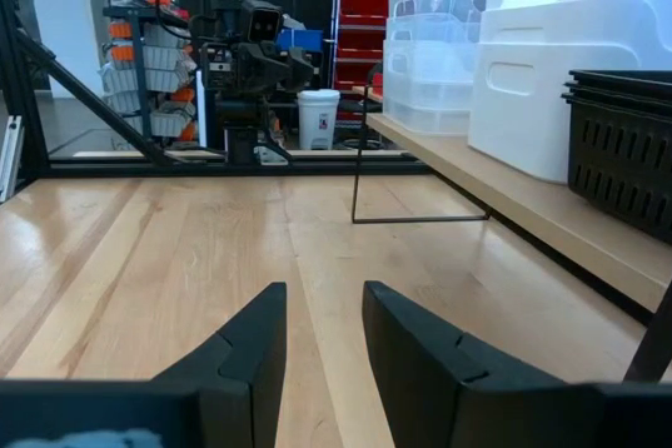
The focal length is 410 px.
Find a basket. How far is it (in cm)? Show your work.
Position in the image: (626, 133)
Edge pixels: (623, 73), (623, 219)
Span in the image = 219 - 73 = 146 px
Actual span ≈ 7.3 cm
Depth = focal length · actual span / span in the image = 410 · 7.3 / 146 = 20.5 cm
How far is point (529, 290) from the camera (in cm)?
42.0
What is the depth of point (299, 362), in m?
0.320
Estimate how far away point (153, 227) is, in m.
0.542
